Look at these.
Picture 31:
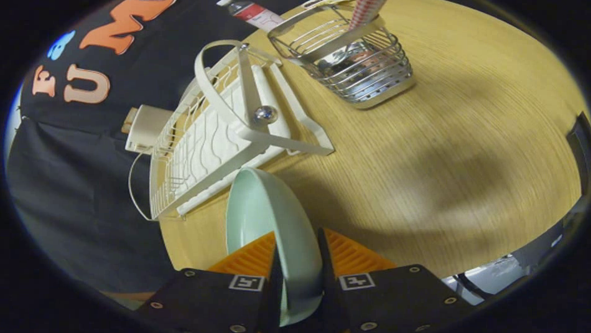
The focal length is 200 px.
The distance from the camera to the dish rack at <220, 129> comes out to 34.7 cm.
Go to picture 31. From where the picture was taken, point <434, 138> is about 14.4 cm away.
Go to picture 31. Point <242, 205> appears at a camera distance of 23.8 cm.
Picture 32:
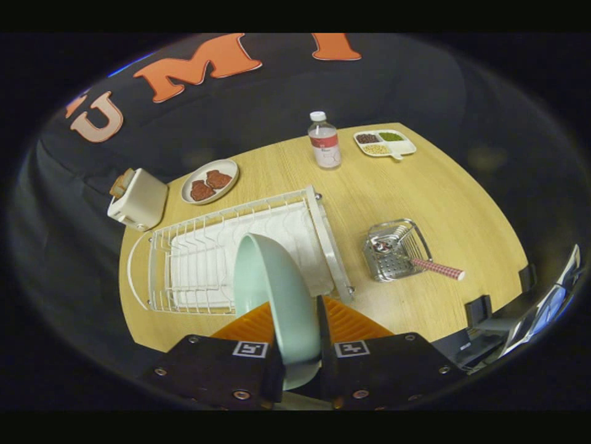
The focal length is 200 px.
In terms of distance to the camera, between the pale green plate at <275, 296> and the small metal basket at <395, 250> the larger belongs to the small metal basket.
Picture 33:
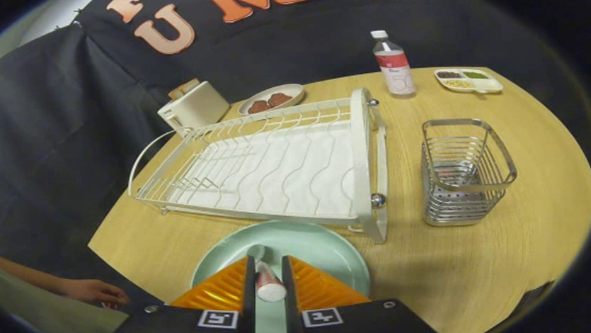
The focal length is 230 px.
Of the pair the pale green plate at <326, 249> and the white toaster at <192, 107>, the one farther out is the white toaster.
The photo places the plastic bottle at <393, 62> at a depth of 36.7 cm.
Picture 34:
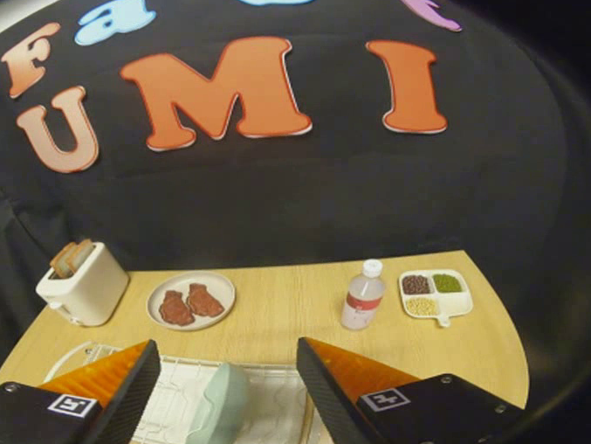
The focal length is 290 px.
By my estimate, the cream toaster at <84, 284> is 43.3 cm from the camera.
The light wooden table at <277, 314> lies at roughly 52.7 cm from the camera.
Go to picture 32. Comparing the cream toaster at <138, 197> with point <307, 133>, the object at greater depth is point <307, 133>.
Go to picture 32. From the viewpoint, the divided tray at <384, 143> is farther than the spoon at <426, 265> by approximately 23.1 cm.
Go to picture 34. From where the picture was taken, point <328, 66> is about 46.3 cm away.
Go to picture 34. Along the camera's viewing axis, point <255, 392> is 36.9 cm out.
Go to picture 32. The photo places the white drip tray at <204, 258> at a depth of 41.9 cm.
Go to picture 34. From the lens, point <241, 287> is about 59.3 cm away.
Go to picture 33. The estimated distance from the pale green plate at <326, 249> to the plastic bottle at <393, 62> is 38.4 cm.
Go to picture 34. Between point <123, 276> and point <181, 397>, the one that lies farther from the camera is point <123, 276>.
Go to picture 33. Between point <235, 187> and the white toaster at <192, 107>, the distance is 34.9 cm.
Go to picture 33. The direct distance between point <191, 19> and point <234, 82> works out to 32.4 cm.
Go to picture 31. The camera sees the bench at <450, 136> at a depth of 13.5 cm.
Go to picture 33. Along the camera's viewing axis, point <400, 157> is 32.7 cm out.
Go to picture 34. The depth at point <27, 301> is 61.6 cm.
